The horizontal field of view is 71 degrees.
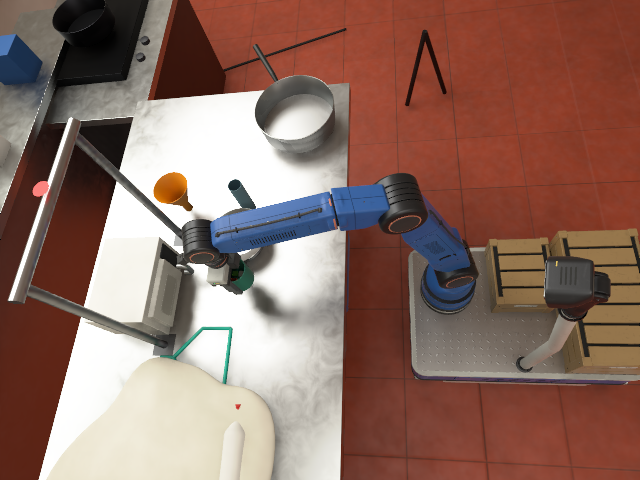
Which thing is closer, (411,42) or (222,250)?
(222,250)

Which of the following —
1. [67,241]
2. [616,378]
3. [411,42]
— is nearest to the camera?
[616,378]

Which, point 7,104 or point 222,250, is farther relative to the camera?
point 7,104

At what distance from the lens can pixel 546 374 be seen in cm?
168.5

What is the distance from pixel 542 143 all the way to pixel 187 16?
202.0 centimetres

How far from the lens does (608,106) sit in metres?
2.397

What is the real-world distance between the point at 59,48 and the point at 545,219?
244.6cm

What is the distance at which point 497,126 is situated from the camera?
97.00 inches

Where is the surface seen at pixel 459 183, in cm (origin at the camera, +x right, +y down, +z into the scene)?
(73.4, -29.7, 236.4)

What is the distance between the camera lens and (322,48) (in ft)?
9.589

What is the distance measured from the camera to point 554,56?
2587 mm

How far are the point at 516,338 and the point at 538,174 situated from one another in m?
0.977

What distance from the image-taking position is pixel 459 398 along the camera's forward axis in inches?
76.69

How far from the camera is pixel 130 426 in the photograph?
124.2cm

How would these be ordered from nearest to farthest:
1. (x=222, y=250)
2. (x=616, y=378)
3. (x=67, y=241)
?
(x=222, y=250) < (x=616, y=378) < (x=67, y=241)

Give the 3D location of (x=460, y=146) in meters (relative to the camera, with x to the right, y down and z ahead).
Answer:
(0.767, -0.510, 2.453)

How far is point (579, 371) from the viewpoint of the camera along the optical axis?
64.03 inches

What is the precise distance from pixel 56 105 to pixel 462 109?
2.073 metres

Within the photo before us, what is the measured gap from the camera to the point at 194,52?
8.222 feet

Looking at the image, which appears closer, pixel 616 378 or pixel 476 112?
pixel 616 378

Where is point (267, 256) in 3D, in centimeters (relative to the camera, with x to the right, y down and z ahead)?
(-16.7, 5.3, 143.2)

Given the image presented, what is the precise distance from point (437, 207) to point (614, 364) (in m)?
1.084

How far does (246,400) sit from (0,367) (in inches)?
46.25
